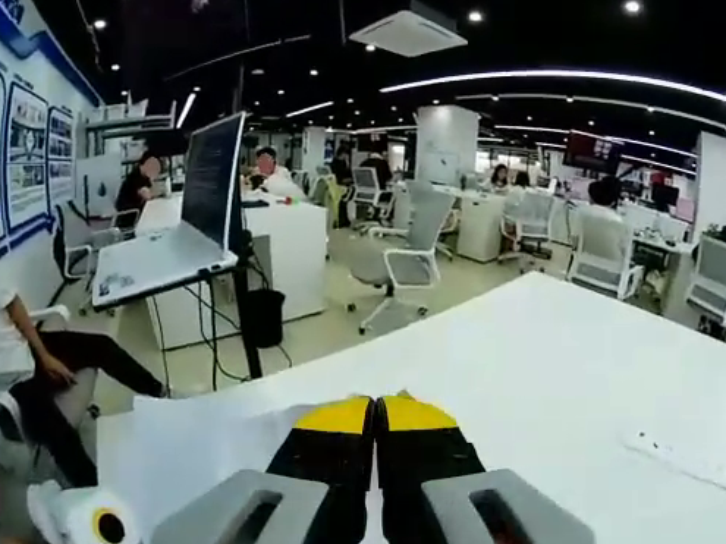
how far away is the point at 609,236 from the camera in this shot About 1.73 m.
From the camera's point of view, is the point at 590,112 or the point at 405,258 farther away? The point at 590,112, I'd say.
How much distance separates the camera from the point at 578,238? Depth: 1.99 m.
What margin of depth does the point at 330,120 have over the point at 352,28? The point at 330,120 is farther by 1.98 m.
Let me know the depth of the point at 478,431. It's about 0.34 m away.
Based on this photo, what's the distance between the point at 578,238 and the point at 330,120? My estimate is 3.98 m.
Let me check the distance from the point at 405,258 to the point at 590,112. approx 4.73 m
